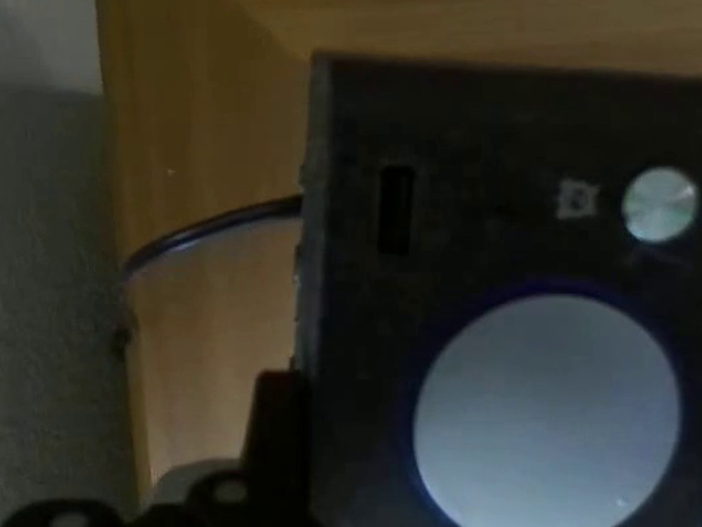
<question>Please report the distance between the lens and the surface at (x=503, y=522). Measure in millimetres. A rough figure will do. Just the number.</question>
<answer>149</answer>
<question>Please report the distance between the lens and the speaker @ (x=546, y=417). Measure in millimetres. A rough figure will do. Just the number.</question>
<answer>145</answer>
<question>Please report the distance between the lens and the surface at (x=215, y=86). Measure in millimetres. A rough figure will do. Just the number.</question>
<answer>284</answer>
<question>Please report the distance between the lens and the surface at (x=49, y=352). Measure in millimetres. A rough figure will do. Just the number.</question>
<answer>407</answer>
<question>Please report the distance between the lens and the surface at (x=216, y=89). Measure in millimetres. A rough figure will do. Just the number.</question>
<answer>284</answer>
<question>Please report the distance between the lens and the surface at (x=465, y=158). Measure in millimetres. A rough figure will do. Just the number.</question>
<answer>137</answer>
